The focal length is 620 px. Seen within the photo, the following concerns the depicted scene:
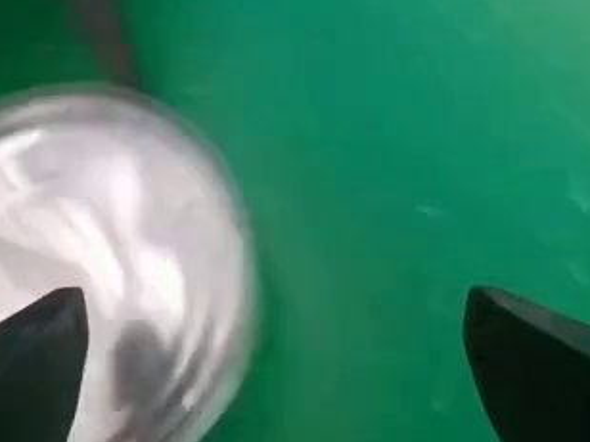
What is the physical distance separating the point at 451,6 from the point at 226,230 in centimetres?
8.4

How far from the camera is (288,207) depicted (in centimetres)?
15.5

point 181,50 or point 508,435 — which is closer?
point 508,435

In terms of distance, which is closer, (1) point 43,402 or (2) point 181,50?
(1) point 43,402

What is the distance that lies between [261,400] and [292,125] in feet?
0.226

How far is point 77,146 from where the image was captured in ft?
0.503

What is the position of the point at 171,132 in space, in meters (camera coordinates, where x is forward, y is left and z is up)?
(0.156, 0.032, 0.023)

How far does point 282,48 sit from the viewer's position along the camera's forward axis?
0.554ft

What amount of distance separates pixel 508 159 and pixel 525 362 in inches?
2.91

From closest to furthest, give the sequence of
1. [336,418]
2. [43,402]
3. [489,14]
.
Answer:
[43,402]
[336,418]
[489,14]

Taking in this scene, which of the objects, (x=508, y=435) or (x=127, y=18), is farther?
(x=127, y=18)

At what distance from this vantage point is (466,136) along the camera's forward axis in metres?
0.157

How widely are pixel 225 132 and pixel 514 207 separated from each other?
7.3cm

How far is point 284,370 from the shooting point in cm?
14.4

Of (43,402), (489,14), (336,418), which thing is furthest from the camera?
(489,14)

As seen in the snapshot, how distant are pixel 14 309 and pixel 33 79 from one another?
0.069 metres

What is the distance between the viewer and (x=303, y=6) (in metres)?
0.172

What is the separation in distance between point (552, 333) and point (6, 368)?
0.071 metres

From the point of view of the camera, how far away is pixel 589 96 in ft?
0.519

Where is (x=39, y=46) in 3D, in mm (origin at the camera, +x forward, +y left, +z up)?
(176, 76, 52)

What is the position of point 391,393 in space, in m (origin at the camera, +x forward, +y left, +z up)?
(0.141, -0.021, -0.038)

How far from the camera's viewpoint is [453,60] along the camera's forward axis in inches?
6.45

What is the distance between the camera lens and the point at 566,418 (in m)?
0.085
